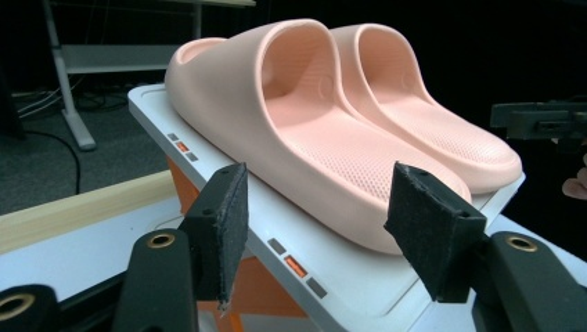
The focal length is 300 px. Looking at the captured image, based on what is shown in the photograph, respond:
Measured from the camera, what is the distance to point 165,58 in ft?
6.122

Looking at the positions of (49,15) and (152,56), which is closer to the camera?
(49,15)

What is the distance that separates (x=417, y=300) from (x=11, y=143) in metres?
1.909

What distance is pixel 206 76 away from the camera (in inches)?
7.75

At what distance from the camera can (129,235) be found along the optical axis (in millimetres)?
332

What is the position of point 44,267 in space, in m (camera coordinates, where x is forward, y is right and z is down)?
(0.284, -0.237, 0.097)

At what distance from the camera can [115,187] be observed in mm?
417

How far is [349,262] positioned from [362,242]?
0.011 meters

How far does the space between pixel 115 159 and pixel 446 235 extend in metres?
1.662

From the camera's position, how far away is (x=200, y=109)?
7.82 inches

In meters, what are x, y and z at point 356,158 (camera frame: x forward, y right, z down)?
(0.159, 0.033, -0.004)

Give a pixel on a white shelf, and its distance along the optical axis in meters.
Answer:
(332, 275), 0.134 meters

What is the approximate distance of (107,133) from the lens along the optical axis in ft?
5.327

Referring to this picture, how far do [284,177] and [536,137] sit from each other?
0.785 ft

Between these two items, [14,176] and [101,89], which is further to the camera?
[101,89]

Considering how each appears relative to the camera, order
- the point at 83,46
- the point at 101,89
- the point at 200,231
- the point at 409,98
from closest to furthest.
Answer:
the point at 200,231 < the point at 409,98 < the point at 83,46 < the point at 101,89

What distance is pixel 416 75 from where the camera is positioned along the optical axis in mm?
281

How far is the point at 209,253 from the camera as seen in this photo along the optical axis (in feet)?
0.225
